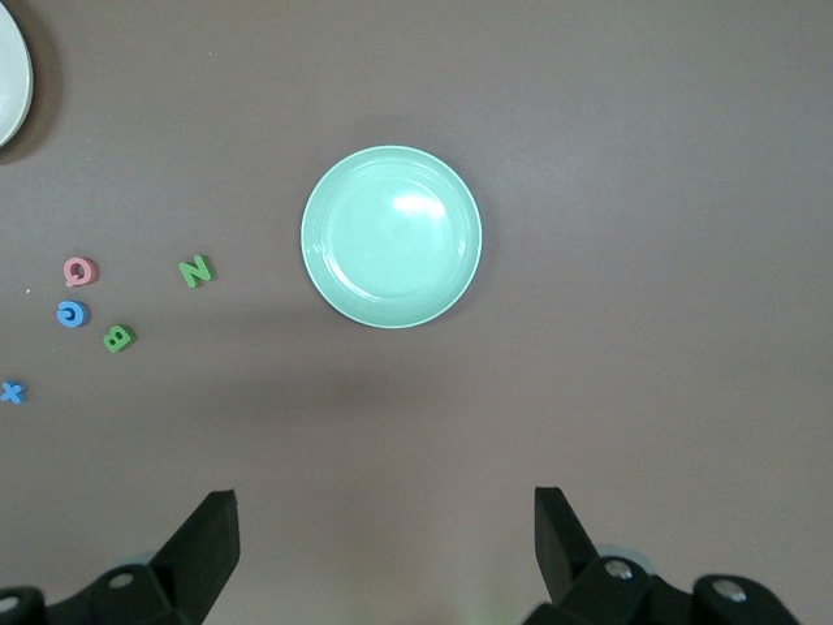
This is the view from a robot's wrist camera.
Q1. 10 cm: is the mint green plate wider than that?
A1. Yes

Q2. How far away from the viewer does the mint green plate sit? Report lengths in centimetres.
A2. 57.1 cm

